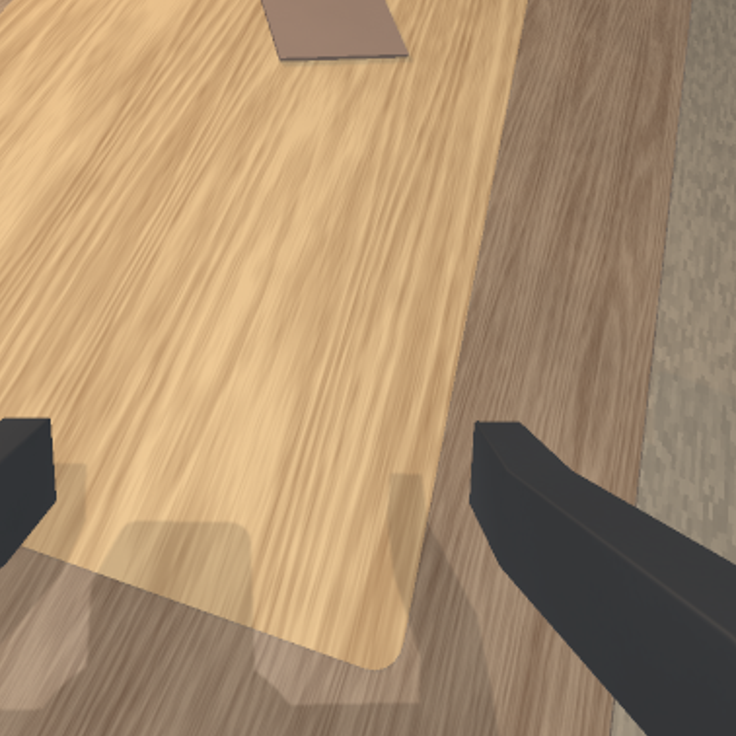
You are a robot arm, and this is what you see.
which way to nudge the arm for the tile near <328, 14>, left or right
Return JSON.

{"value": "right"}

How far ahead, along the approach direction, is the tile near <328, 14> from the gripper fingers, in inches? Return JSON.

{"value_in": 7.9}

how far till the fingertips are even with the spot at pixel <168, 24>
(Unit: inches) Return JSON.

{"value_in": 7.0}

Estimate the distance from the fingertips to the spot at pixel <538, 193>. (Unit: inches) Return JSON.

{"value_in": 7.8}

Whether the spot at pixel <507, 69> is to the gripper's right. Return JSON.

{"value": true}

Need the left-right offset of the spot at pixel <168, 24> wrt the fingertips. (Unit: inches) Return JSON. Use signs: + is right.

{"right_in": -2.3}

